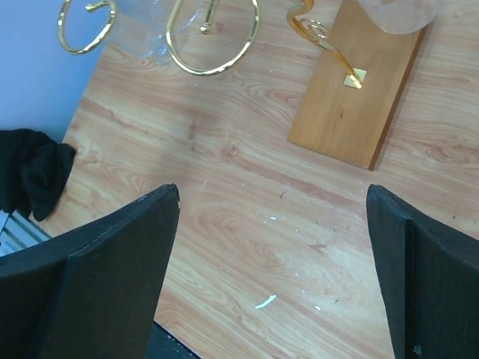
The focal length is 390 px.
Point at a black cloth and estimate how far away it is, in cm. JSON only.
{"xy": [29, 161], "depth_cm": 72.5}
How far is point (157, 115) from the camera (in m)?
0.669
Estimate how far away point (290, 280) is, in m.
0.486
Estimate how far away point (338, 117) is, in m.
0.491
